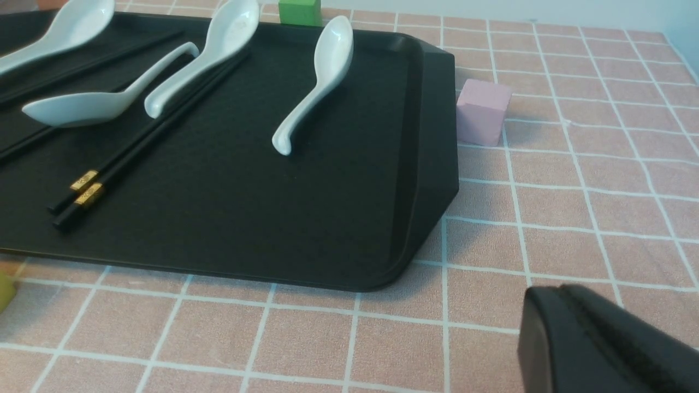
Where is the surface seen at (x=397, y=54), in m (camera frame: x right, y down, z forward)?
(0.036, -0.144, 0.472)

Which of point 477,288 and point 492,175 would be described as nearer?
point 477,288

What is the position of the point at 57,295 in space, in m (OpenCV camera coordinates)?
(-0.175, 0.052, 0.287)

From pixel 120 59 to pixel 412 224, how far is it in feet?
1.078

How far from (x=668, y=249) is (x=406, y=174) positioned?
0.167 metres

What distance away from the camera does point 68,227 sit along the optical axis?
0.313 metres

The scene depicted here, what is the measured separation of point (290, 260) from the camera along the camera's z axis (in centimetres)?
29.8

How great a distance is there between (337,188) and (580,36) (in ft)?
1.091

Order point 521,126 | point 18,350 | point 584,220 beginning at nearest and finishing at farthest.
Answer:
1. point 18,350
2. point 584,220
3. point 521,126

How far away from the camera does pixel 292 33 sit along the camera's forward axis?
482mm

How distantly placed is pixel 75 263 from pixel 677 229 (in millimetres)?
375

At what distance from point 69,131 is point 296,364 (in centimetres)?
26.7

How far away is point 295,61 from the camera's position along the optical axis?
1.524ft

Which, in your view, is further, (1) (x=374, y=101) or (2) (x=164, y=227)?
(1) (x=374, y=101)

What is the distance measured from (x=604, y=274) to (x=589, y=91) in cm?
20.8

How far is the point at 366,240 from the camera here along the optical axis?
0.308m

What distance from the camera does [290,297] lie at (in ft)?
0.924

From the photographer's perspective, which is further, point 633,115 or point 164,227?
point 633,115

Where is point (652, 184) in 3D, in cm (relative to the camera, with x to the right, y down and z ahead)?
(20.3, -1.4, 34.6)

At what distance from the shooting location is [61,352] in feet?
0.857

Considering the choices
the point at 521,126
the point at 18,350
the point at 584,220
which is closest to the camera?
the point at 18,350

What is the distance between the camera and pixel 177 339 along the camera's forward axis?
26.5cm

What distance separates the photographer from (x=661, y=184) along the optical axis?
34.6 cm
